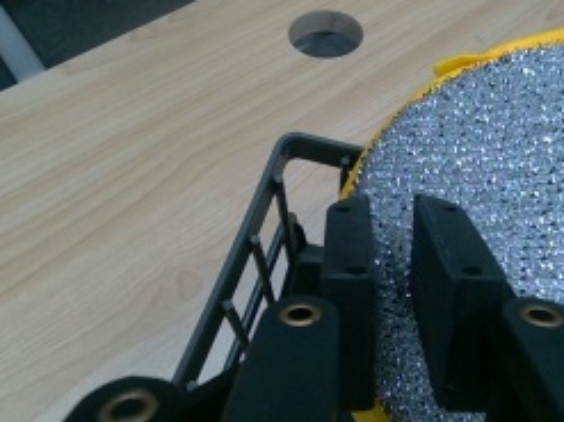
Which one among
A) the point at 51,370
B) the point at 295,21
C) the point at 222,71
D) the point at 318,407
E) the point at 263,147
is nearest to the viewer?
the point at 318,407

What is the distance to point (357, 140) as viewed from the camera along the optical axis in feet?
0.898

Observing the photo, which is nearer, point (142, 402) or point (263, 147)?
point (142, 402)

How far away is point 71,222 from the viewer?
258 millimetres

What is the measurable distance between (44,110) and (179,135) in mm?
81

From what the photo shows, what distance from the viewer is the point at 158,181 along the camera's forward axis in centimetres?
26.7

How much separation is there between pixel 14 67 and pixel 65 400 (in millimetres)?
1228

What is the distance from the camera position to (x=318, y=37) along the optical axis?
0.339 metres

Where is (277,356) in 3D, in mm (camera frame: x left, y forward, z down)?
(0, 62, 18)

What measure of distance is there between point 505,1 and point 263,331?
13.75 inches

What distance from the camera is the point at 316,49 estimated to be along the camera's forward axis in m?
0.330

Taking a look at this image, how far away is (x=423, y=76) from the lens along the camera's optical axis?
0.975 feet

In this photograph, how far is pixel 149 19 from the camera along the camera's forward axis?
1.370 metres

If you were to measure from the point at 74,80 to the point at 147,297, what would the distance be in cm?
15.4

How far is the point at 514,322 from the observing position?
6.5cm

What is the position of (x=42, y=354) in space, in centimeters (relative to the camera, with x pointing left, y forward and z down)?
(10.1, 22.3, 6.1)

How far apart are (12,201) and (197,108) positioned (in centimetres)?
10.7

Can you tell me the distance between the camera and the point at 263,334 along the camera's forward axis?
0.067 m

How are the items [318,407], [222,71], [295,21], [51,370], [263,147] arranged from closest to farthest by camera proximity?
[318,407], [51,370], [263,147], [222,71], [295,21]

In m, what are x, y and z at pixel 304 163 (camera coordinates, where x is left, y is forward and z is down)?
(-0.013, 0.267, -0.026)

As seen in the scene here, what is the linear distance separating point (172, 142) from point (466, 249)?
0.738 feet

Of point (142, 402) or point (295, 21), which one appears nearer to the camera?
point (142, 402)

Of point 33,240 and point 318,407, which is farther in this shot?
point 33,240
